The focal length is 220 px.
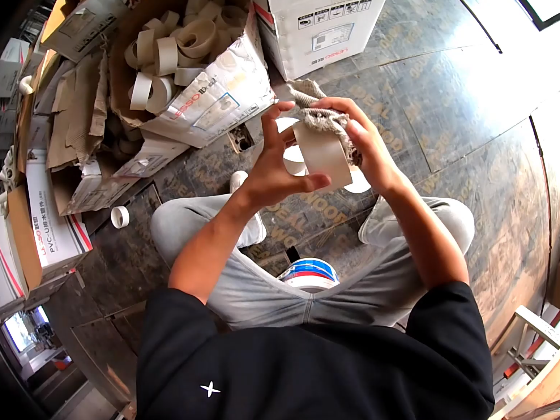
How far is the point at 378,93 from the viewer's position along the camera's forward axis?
71.1cm

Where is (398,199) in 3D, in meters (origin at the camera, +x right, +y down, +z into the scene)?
(0.159, -0.013, 0.270)

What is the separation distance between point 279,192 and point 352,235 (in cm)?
61.3

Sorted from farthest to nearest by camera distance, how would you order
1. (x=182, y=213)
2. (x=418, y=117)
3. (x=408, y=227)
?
(x=418, y=117) > (x=182, y=213) > (x=408, y=227)

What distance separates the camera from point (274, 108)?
11.20 inches

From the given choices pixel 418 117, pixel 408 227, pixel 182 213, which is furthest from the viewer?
pixel 418 117

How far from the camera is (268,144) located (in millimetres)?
293

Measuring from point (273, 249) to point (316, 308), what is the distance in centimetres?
41.3

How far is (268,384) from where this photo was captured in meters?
0.19

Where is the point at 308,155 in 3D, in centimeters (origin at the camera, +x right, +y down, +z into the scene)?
(3.4, -6.5, 25.6)

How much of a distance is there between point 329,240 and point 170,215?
59.8 centimetres

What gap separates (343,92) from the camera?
72.9 cm

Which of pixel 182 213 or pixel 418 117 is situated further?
pixel 418 117

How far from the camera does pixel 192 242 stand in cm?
33.0

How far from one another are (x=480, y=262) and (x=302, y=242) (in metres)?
0.89

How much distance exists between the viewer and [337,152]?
0.25 meters

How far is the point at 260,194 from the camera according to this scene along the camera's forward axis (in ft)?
0.93

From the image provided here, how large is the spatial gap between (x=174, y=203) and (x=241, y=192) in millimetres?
181

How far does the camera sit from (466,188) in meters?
0.70

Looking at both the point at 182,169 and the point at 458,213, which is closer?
the point at 458,213

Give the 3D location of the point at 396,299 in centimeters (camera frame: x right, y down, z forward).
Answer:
(23.3, 18.5, 37.9)

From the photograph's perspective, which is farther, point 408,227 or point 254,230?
point 254,230

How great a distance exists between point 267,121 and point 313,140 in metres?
0.08
